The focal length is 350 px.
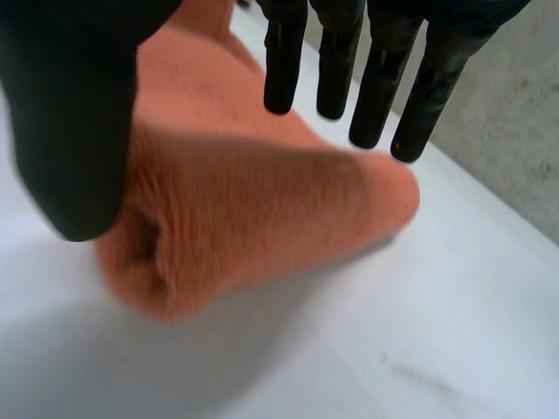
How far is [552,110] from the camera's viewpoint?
508mm

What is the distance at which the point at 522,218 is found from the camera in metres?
0.545

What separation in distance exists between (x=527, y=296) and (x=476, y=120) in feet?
1.210

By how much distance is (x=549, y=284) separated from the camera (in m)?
0.360

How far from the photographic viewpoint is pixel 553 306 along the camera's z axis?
31.5 cm

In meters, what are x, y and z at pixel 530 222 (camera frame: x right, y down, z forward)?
(0.406, 0.025, 0.545)

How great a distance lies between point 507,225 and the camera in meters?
0.453

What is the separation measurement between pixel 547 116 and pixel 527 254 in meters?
0.252

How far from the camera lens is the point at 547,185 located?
526mm

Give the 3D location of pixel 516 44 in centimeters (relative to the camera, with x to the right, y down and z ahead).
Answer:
(36.8, -24.8, 52.3)

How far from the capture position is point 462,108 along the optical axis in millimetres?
582

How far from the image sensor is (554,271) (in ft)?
1.315

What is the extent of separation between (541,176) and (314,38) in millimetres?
500

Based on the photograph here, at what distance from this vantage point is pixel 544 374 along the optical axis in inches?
8.78

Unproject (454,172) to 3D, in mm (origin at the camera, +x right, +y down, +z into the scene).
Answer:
(275, -53, 529)

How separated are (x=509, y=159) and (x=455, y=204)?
24.8cm

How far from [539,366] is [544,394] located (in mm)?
24

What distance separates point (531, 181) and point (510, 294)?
34.4 centimetres
